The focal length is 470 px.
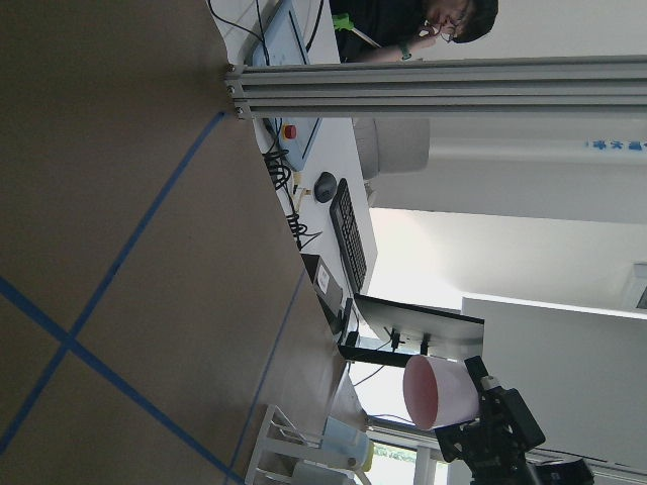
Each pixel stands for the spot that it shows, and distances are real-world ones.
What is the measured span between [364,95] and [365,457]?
1.975 ft

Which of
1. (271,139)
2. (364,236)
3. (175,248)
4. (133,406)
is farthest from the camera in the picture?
(364,236)

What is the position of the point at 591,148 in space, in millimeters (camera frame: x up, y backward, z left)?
(480, -2310, -1319)

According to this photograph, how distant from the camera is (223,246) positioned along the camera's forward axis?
25.85 inches

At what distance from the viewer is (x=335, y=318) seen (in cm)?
130.2

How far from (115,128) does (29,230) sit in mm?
132

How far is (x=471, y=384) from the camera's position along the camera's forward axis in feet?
1.876

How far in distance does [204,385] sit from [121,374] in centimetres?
16.7

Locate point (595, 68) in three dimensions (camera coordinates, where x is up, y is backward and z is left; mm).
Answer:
(181, -479, -278)

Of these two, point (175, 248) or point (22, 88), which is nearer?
point (22, 88)

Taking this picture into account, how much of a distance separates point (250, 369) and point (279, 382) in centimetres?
12.7

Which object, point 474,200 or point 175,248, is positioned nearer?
point 175,248

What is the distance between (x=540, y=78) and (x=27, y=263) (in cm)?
52.2

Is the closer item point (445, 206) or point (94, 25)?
point (94, 25)

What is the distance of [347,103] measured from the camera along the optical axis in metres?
0.582

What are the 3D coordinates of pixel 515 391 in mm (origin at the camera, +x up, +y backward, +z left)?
(-177, -568, -231)

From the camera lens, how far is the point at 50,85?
38.6 cm

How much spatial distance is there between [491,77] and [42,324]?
0.502 m

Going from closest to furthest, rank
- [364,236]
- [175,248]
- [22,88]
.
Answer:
[22,88], [175,248], [364,236]

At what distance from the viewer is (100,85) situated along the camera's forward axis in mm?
435

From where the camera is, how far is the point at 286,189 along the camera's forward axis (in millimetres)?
1061

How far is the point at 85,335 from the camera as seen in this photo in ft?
1.456

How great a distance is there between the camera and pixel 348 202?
1.465 metres
